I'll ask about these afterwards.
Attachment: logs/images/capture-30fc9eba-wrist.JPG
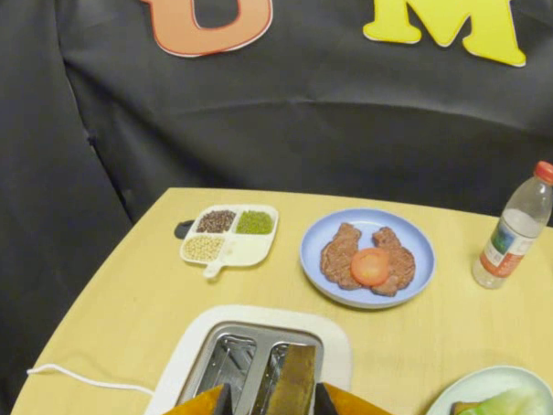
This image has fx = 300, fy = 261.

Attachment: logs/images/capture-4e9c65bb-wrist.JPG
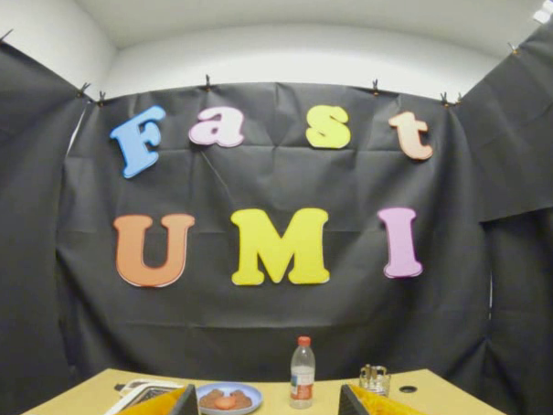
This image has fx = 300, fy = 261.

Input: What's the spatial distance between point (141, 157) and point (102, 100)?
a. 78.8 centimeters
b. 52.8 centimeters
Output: b. 52.8 centimeters
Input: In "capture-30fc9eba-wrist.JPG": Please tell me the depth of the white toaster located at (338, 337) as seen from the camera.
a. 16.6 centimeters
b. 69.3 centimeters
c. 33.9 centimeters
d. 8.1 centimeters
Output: a. 16.6 centimeters
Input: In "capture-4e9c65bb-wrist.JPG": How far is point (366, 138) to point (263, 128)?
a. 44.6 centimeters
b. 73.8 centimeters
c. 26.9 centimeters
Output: a. 44.6 centimeters
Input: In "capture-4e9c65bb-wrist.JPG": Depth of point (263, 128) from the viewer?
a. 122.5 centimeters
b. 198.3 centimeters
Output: a. 122.5 centimeters
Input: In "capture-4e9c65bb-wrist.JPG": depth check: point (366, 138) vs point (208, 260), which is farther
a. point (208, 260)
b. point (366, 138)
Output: b. point (366, 138)
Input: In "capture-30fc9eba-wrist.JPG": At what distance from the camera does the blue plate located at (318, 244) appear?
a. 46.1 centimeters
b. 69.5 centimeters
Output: a. 46.1 centimeters
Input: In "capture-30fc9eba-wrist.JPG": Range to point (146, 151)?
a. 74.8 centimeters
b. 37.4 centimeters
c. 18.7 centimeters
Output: a. 74.8 centimeters
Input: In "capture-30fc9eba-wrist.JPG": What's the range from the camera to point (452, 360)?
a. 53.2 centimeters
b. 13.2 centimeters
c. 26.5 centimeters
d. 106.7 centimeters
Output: c. 26.5 centimeters
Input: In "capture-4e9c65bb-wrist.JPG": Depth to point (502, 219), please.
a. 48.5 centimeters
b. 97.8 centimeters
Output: b. 97.8 centimeters
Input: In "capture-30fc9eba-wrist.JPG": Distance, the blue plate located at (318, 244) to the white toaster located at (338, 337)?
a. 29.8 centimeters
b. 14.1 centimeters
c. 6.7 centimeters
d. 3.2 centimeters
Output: a. 29.8 centimeters
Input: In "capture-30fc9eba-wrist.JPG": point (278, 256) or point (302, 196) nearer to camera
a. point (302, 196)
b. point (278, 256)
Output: b. point (278, 256)
